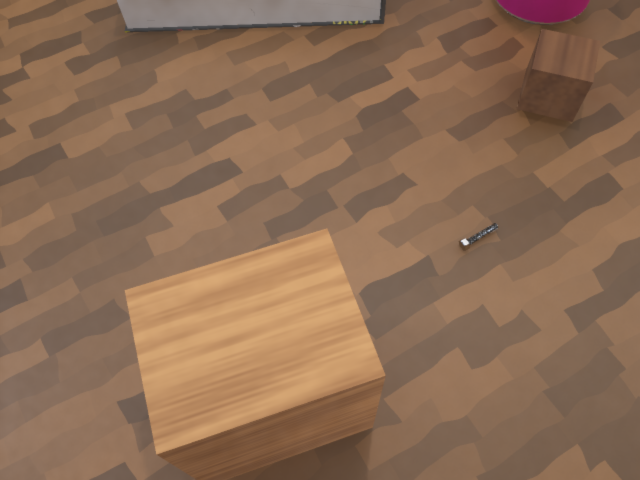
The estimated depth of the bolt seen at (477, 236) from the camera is 25.8 cm.
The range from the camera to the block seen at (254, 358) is 16.7 cm.
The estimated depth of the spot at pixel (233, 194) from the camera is 27.6 cm.
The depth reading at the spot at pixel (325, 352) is 16.7 cm.
